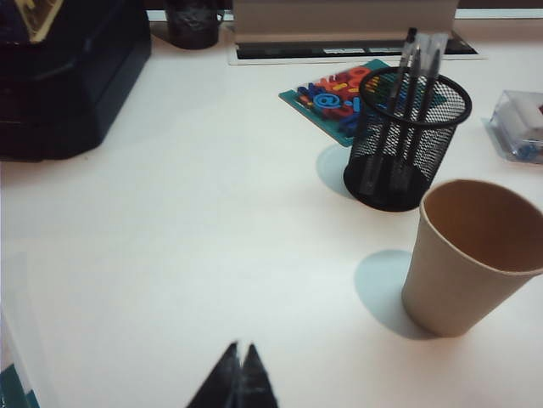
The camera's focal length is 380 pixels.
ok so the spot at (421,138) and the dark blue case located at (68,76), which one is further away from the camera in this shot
The dark blue case located at (68,76).
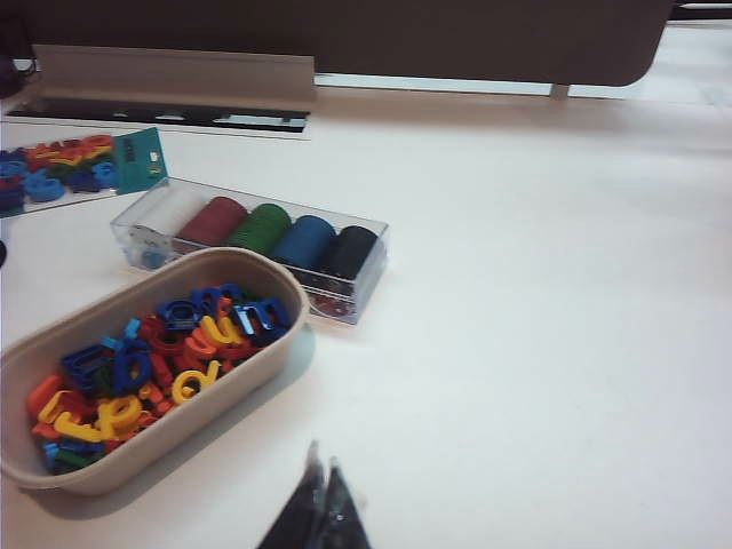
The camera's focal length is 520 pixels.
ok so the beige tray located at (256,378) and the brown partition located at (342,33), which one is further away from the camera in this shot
The brown partition.
